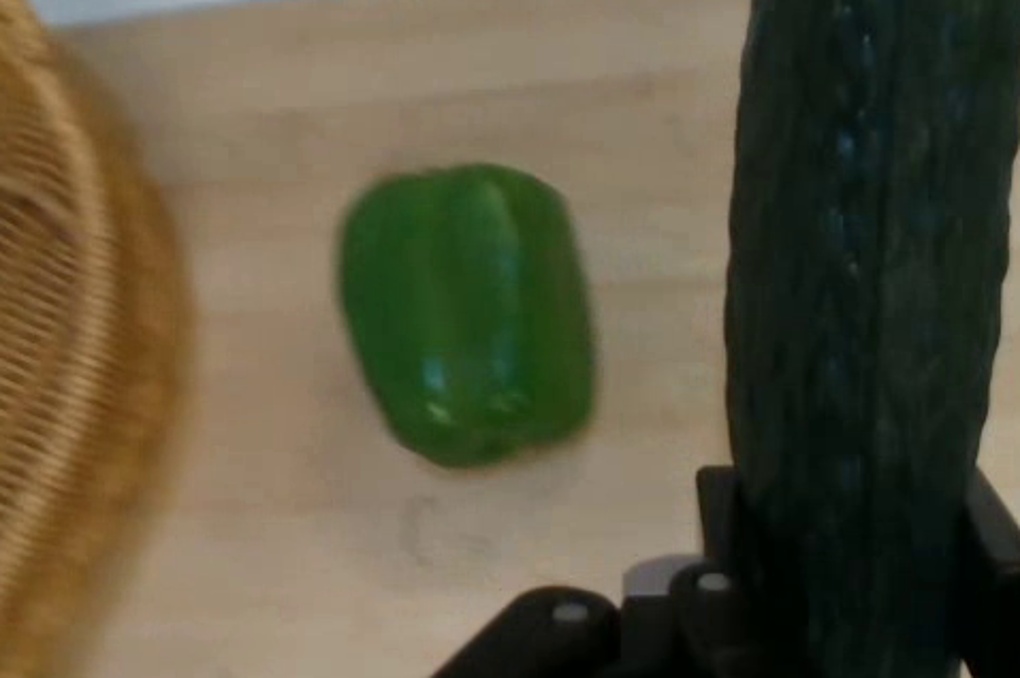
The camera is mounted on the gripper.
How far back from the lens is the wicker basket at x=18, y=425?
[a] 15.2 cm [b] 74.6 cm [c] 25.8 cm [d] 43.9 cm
d
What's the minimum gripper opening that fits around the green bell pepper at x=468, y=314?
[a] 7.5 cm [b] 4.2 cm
a
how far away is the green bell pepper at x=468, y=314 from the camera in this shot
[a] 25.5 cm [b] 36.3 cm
b
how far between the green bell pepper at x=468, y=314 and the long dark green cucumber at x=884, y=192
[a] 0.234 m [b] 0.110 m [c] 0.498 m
a
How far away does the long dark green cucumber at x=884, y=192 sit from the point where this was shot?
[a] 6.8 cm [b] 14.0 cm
b
